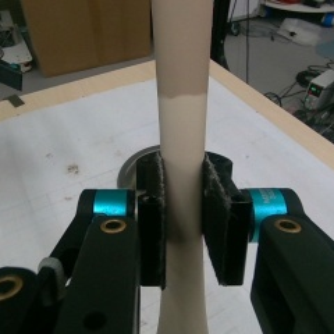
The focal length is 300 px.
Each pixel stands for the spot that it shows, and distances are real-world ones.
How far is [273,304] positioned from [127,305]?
1.44 inches

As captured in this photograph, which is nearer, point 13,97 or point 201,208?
point 201,208

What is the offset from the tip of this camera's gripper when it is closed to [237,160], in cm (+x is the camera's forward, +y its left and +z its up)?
(35.2, -10.3, 1.6)

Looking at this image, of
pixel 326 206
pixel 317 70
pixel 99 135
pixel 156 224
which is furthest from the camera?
pixel 317 70

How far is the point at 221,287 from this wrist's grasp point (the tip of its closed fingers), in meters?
0.253

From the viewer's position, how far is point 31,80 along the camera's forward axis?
1.911 metres

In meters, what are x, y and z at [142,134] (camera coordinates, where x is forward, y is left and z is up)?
(0.503, 0.041, 0.054)

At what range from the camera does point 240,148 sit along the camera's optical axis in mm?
485

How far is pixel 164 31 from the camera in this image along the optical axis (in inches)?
3.05

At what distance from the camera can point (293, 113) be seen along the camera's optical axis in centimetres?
168.6

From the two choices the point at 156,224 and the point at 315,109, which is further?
the point at 315,109

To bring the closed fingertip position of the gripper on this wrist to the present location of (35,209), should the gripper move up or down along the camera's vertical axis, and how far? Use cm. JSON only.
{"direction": "down", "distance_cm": 5.0}

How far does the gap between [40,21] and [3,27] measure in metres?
0.463

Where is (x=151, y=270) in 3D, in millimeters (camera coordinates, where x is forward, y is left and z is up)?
(78, 4, -27)

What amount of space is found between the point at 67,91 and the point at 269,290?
0.628 metres

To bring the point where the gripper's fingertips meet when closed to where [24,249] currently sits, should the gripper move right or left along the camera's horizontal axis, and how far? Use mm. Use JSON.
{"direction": "left", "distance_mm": 172}

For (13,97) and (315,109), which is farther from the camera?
(315,109)

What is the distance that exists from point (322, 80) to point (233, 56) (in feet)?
2.441

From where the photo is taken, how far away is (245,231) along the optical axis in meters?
0.076

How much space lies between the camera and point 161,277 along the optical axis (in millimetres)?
80

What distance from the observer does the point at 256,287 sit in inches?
2.93

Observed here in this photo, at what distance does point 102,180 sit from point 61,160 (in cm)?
7.8

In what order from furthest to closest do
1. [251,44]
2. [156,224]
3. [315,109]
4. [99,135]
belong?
[251,44] → [315,109] → [99,135] → [156,224]

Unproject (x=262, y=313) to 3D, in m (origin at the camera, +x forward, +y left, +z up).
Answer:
(0.071, -0.022, -0.034)

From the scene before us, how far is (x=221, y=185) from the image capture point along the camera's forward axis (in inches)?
3.20

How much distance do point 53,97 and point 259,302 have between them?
1.994 feet

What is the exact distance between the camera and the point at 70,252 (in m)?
0.069
